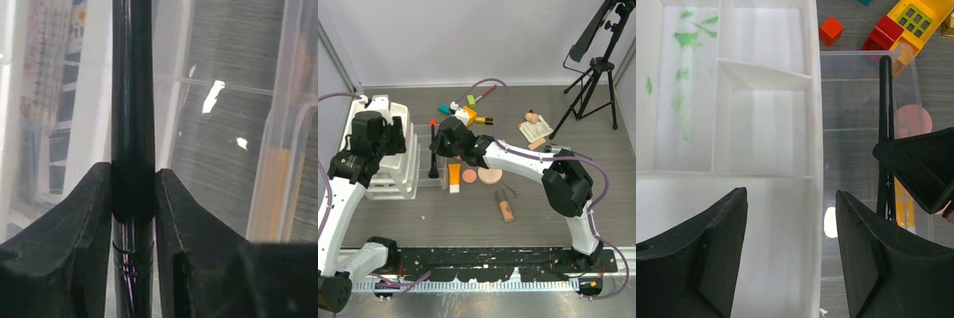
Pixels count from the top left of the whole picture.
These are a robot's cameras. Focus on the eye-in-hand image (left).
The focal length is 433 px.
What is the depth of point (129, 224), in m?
0.127
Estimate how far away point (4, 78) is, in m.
0.177
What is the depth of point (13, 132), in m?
0.183
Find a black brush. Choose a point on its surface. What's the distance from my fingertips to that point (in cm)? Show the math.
Where the fingertips would meet: at (132, 178), depth ≈ 14.9 cm
Black brush: at (130, 31), depth ≈ 12.2 cm
Forward = object depth - fingertip depth = 12.2 - 14.9 = -2.7 cm
Right of the fingertips ≈ 0.0 cm
Down from the fingertips ≈ -4.5 cm
Straight-line distance = √(forward² + right² + down²) = √((-2.7)² + 0.0² + (-4.5)²) = 5.2 cm
